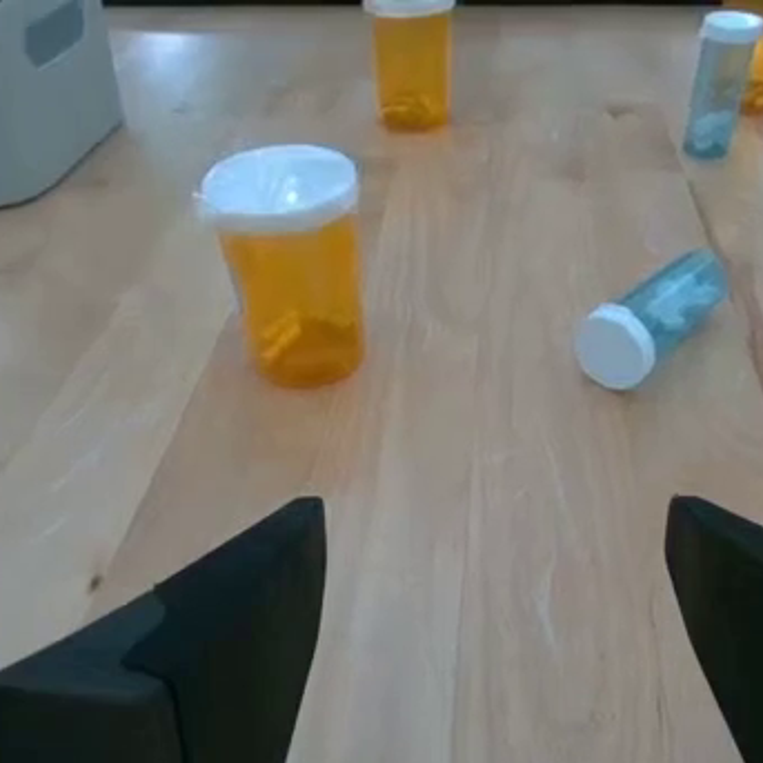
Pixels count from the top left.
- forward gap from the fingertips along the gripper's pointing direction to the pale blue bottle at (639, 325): 119 mm.
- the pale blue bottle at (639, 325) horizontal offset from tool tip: 51 mm right.
